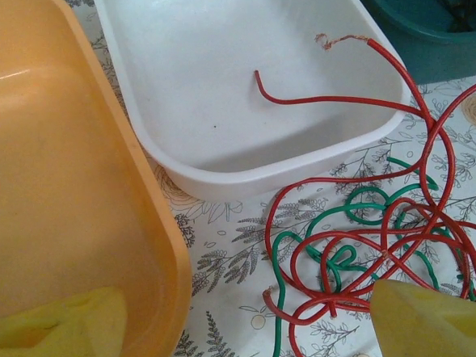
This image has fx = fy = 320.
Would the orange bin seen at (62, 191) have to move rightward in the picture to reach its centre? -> yes
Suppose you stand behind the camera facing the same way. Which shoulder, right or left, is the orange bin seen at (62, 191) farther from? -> right
